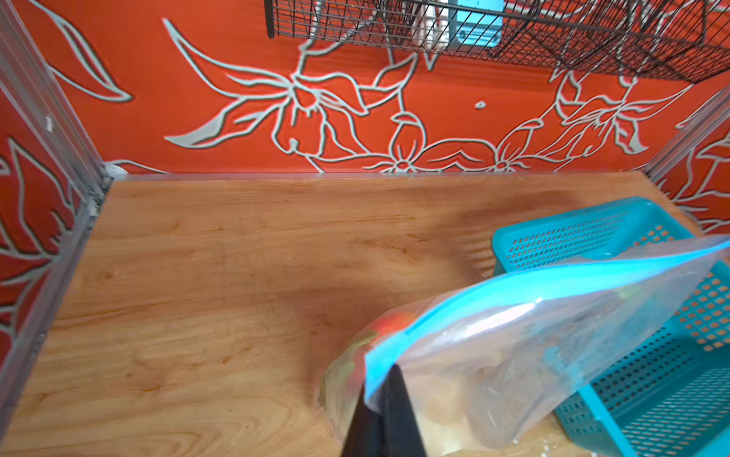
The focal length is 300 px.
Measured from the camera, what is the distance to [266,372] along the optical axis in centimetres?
36.2

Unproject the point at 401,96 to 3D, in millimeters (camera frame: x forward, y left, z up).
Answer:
(492, -62, 206)

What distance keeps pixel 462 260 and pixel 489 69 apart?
298 mm

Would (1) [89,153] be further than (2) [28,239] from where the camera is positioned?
Yes

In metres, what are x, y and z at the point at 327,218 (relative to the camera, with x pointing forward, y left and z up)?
(0.499, 0.059, 0.018)

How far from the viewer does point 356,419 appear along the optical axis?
75 mm

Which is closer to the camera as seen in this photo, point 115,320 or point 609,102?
point 115,320

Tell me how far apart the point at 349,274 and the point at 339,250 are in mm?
41

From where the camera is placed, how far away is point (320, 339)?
0.391 m

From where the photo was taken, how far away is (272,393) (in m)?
0.352

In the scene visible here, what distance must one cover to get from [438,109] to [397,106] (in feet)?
0.254

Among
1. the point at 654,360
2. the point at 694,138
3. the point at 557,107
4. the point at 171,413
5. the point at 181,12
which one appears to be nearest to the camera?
the point at 171,413

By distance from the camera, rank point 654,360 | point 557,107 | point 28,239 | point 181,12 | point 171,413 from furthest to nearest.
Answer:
point 557,107
point 654,360
point 28,239
point 181,12
point 171,413

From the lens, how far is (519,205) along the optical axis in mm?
587

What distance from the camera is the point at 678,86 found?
57.3 centimetres

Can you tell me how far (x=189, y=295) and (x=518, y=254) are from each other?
44.3 cm

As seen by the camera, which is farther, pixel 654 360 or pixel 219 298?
pixel 654 360

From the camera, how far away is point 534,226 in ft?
1.336

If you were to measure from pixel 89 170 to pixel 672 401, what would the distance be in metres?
0.854

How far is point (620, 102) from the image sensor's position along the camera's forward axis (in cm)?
57.9

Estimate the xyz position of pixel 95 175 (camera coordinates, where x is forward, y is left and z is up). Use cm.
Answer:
(47.9, 40.6, 7.7)

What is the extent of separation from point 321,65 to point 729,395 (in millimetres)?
634

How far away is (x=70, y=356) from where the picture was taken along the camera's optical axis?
345 millimetres
